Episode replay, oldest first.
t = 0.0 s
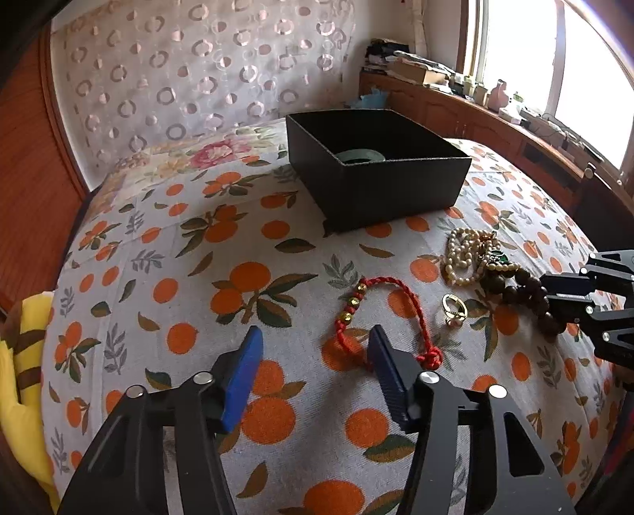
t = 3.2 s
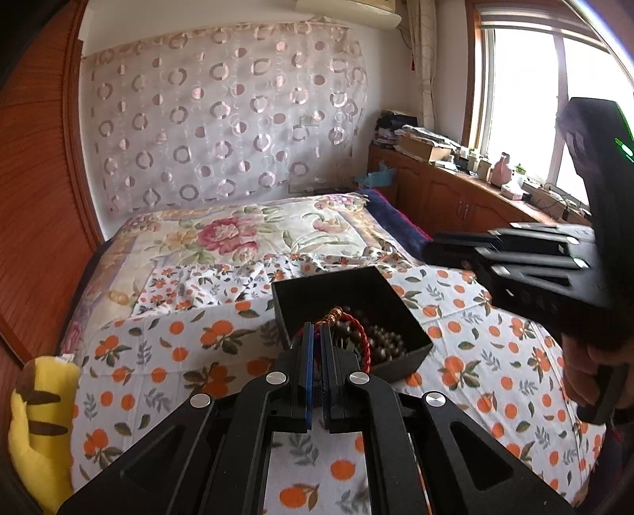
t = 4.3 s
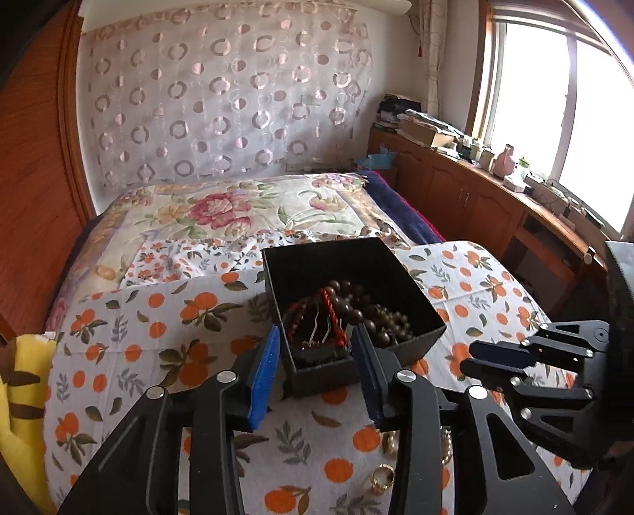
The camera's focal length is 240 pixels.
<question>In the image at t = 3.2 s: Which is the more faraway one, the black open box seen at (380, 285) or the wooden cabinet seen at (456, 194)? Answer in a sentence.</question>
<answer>Between the black open box seen at (380, 285) and the wooden cabinet seen at (456, 194), the greater distance from the camera belongs to the wooden cabinet.</answer>
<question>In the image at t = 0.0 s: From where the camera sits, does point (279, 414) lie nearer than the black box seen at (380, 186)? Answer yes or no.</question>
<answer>Yes</answer>
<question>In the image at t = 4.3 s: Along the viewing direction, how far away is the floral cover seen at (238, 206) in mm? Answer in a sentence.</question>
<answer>In camera coordinates, the floral cover seen at (238, 206) has a depth of 945 millimeters.</answer>
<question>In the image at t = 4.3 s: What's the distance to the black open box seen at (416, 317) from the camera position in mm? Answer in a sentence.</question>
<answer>In camera coordinates, the black open box seen at (416, 317) has a depth of 204 millimeters.</answer>
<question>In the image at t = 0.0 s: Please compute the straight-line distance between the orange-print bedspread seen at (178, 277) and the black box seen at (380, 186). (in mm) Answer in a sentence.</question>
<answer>The direct distance between the orange-print bedspread seen at (178, 277) and the black box seen at (380, 186) works out to 152 millimeters.</answer>
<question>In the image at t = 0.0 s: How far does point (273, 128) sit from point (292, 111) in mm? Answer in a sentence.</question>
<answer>Point (273, 128) lies at a distance from point (292, 111) of about 927 millimeters.</answer>
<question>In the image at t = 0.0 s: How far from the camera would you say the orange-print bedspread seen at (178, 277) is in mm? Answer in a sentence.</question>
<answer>Measured from the camera, the orange-print bedspread seen at (178, 277) is 151 millimeters away.</answer>
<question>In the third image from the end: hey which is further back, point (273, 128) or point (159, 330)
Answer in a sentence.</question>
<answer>Checking point (273, 128) against point (159, 330), the farther from the camera turns out to be point (273, 128).</answer>
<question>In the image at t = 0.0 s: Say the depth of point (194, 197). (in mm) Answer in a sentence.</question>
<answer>Point (194, 197) sits 212 millimeters from the camera.</answer>
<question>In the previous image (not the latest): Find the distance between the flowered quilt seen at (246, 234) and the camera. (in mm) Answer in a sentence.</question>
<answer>The flowered quilt seen at (246, 234) appears at a camera distance of 987 millimeters.</answer>
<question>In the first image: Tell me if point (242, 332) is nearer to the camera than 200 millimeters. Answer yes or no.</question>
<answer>Yes</answer>
